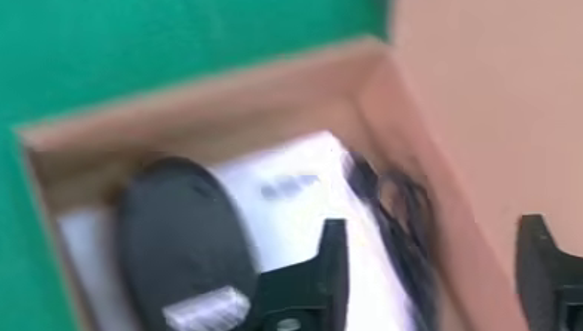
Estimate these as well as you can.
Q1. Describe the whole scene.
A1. An open brown cardboard box sits on a green surface, with a large cardboard flap or panel filling the upper right. Inside are a dark, rounded object with a pale label-like patch, a flat white item with a faint grey mark, and a tangle of black that looks like a cable. Two black gripper fingers reach in from the bottom edge, and the image is blurred.

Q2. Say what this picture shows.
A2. A blurry view from above of an open cardboard box on a green surface, holding a dark rounded object, something white and flat, and what looks like a black cable, with black gripper fingers at the bottom of the frame.

Q3. What's the distance from my viewpoint to the spot at pixel (x=551, y=152)?
A3. 32.8 cm.

